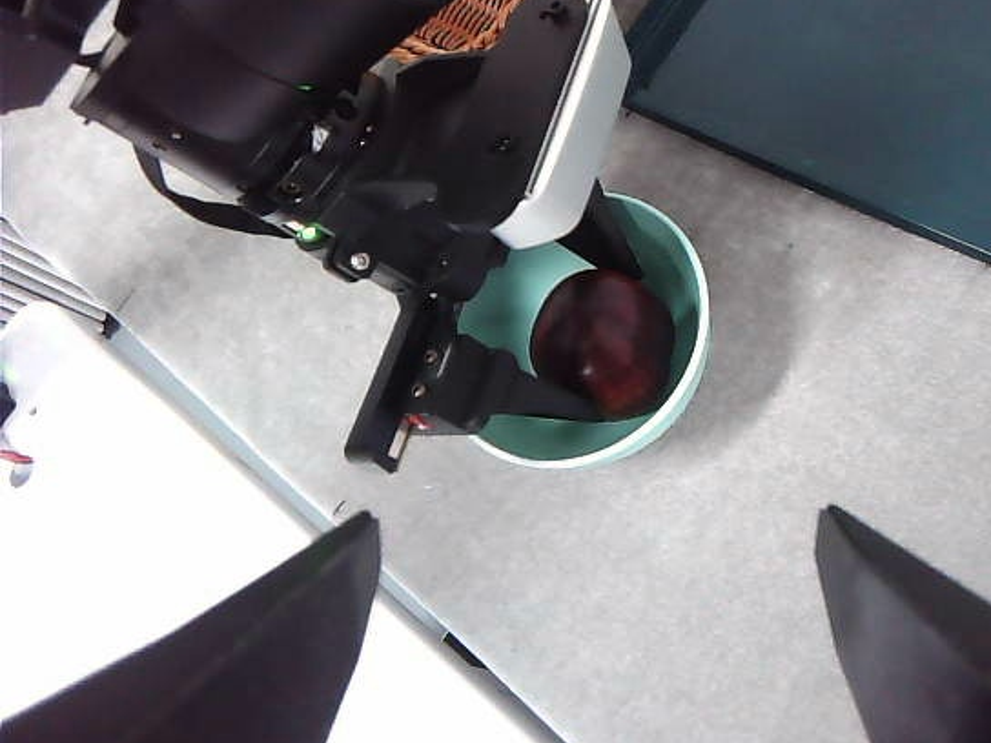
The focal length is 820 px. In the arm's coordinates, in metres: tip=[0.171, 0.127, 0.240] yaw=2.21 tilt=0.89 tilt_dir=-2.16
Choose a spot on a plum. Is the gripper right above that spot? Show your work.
Plum: pixel (605, 332)
Going straight down, the gripper lands at: (816, 656)
Offset right in the picture ≈ -0.057 m
Offset up in the picture ≈ 0.112 m
Picture right, in the arm's axes = (cos(yaw), sin(yaw)) = (cos(2.21), sin(2.21)) = (-0.597, 0.803)
Picture up, in the arm's axes = (-sin(yaw), cos(yaw)) = (-0.803, -0.597)
Move = offset right × picture right + offset up × picture up = -0.057 × (-0.597, 0.803) + 0.112 × (-0.803, -0.597) = (-0.056, -0.113) m
Goal = tip + move = (0.171, 0.127) + (-0.056, -0.113) = (0.115, 0.014) m
Distance to move = √((-0.056)² + (-0.113)²) = 0.126 m
Lined up (within 0.02 m)? 0.126 ≥ 0.02, so no
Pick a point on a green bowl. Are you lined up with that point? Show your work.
Green bowl: pixel (500, 314)
Going straight down, the gripper lands at: (816, 656)
Offset right in the picture ≈ -0.115 m
Offset up in the picture ≈ 0.142 m
Picture right, in the arm's axes = (cos(yaw), sin(yaw)) = (cos(2.21), sin(2.21)) = (-0.597, 0.803)
Picture up, in the arm's axes = (-sin(yaw), cos(yaw)) = (-0.803, -0.597)
Move = offset right × picture right + offset up × picture up = -0.115 × (-0.597, 0.803) + 0.142 × (-0.803, -0.597) = (-0.045, -0.177) m
Goal = tip + move = (0.171, 0.127) + (-0.045, -0.177) = (0.126, -0.050) m
Distance to move = √((-0.045)² + (-0.177)²) = 0.183 m
Lined up (within 0.02 m)? 0.183 ≥ 0.02, so no
